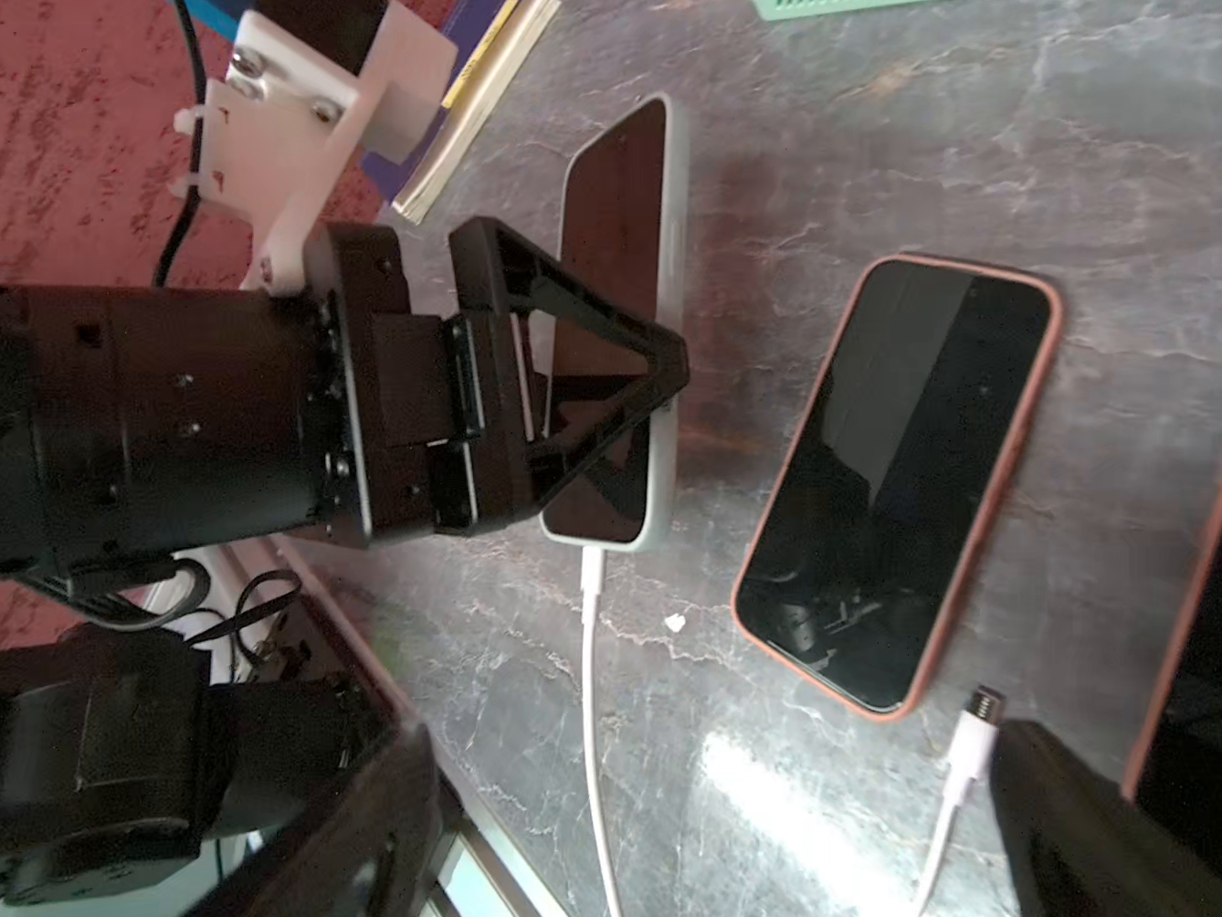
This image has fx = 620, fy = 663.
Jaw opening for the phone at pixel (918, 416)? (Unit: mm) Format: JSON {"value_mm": 74}
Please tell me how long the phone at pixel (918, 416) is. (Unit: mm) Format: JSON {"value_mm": 153}
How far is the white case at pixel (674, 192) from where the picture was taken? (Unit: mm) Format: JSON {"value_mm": 212}
